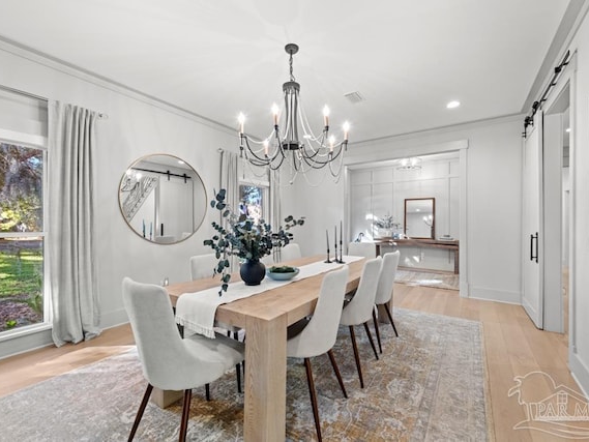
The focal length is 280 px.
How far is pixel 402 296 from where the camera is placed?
14.6ft

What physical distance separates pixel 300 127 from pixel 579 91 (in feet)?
10.6

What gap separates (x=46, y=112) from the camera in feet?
8.86

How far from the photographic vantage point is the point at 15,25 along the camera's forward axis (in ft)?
7.19

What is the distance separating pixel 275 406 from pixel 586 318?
2232 mm

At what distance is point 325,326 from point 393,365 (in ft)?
3.51

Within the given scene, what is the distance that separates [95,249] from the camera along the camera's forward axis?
294 centimetres

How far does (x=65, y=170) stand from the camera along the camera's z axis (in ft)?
8.93

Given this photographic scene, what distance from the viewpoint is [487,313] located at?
3.65 metres

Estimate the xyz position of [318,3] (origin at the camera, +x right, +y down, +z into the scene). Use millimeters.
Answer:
(168, -1532, 1955)

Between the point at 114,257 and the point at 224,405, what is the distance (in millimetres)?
2252

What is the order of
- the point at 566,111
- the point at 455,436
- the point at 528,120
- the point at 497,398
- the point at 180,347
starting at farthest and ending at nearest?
the point at 528,120 > the point at 566,111 > the point at 497,398 > the point at 455,436 > the point at 180,347

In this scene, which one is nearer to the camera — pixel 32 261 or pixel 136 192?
pixel 32 261

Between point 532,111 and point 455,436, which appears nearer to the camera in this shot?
point 455,436

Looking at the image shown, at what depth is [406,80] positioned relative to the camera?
9.94ft

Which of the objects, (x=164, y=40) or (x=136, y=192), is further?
(x=136, y=192)

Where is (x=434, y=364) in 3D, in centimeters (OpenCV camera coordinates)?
(118, 121, 235)

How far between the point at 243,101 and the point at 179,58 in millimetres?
1027

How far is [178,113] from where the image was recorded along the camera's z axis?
382 centimetres

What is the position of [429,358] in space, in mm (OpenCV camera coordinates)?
(1188, 1215, 2454)

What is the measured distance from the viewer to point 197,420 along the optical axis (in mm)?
1677

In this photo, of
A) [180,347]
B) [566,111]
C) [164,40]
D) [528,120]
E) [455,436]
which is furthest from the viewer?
[528,120]

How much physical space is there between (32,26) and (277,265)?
283 centimetres
